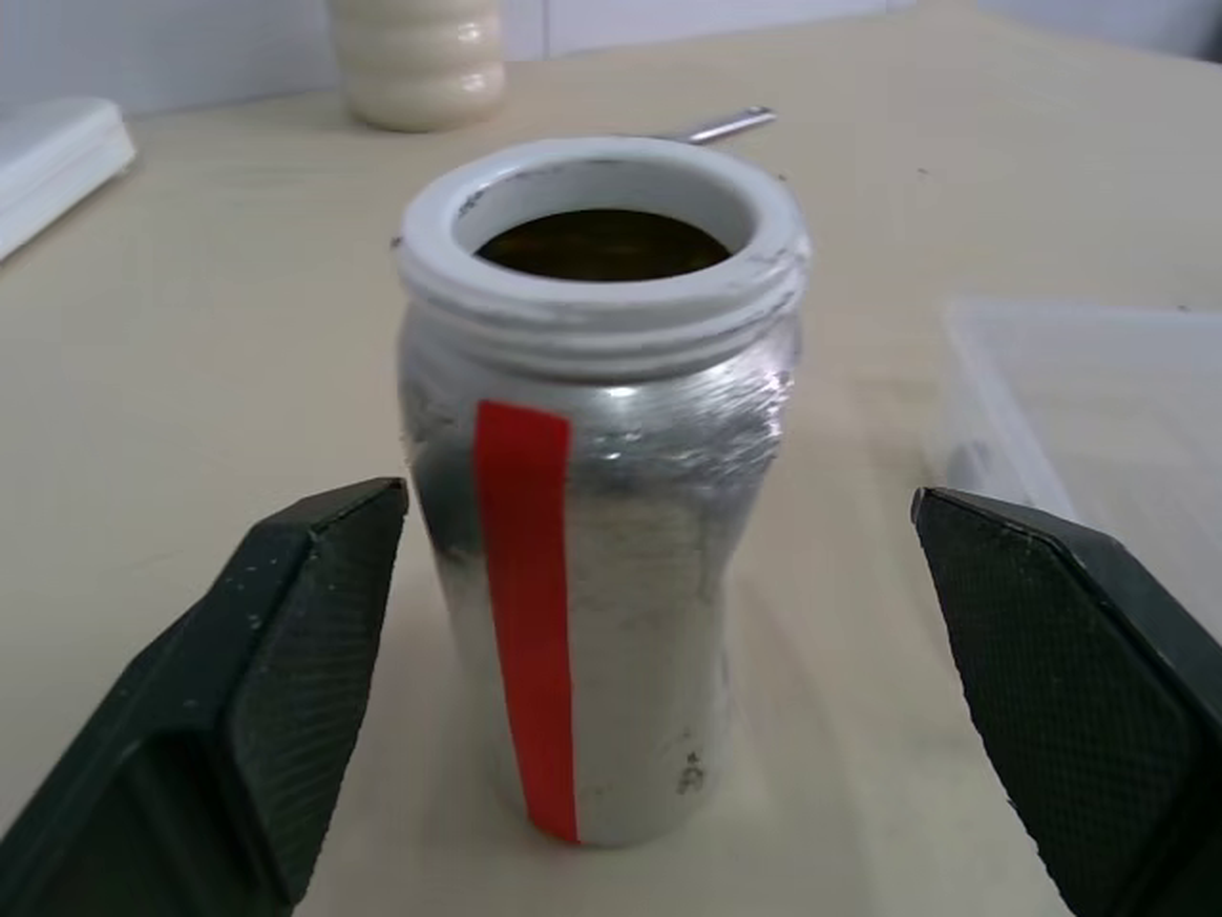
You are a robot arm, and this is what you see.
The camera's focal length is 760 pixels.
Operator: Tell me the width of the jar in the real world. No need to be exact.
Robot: Approximately 4 cm.
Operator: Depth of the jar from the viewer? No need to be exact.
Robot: Maybe 8 cm.
